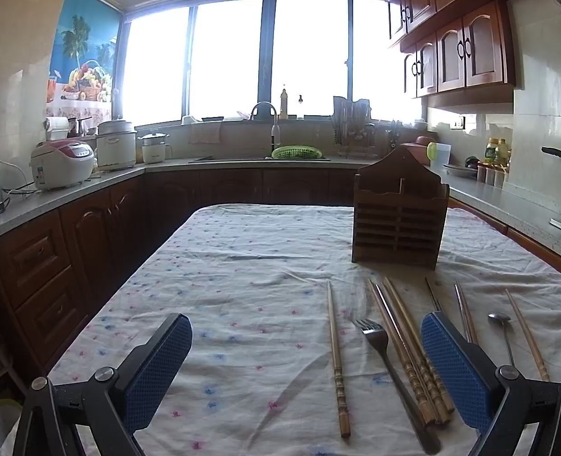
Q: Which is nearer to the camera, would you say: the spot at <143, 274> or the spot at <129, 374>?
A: Going with the spot at <129, 374>.
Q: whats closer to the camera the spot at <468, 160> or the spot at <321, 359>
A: The spot at <321, 359>.
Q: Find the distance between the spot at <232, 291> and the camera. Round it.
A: The spot at <232, 291> sits about 40 centimeters away.
